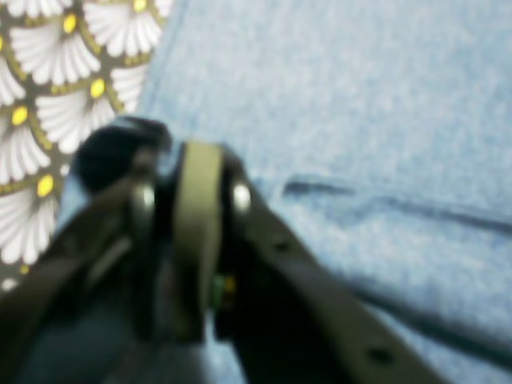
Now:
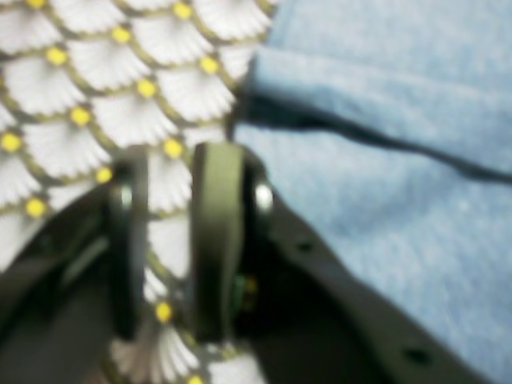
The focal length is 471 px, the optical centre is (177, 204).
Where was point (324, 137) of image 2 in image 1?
hidden
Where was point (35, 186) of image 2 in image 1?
out of view
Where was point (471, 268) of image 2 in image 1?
out of view
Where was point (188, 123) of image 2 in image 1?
hidden
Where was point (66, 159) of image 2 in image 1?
out of view
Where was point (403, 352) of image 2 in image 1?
on the gripper
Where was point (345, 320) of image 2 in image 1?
on the gripper
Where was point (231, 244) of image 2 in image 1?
on the gripper
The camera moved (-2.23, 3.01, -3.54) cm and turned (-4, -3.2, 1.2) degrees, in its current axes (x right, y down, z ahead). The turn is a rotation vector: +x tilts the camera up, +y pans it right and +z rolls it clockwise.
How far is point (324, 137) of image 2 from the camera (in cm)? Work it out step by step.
Same point in image 1: hidden, so can't triangulate
Estimated depth ≈ 18.5 cm
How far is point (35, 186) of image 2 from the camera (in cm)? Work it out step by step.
Same point in image 1: out of view, so can't triangulate
Estimated depth ≈ 17.7 cm
